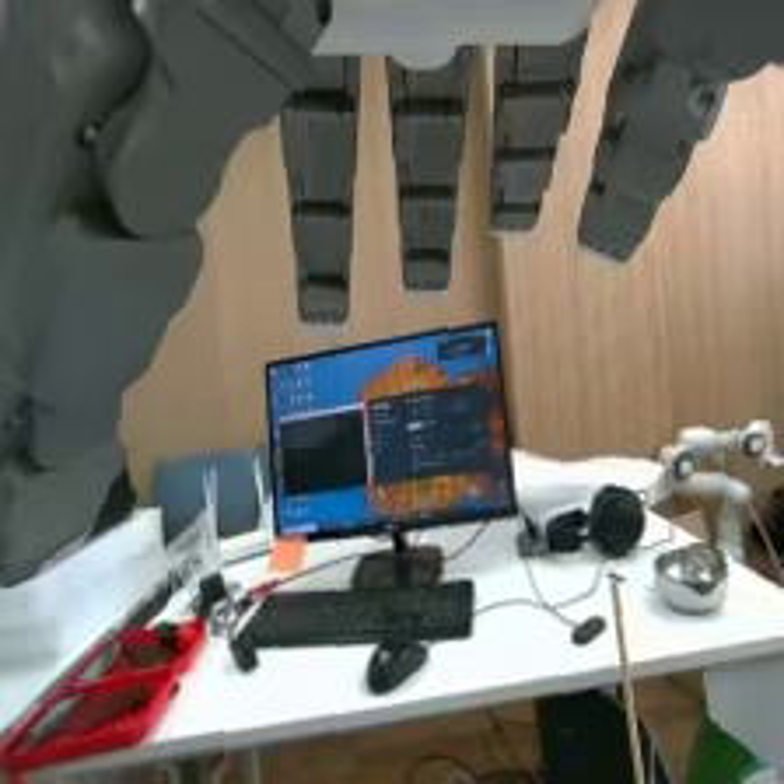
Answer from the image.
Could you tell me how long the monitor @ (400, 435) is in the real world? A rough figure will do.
54 cm
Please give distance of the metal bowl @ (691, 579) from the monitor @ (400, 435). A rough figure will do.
58 cm
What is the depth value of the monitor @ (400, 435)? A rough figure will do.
107 cm
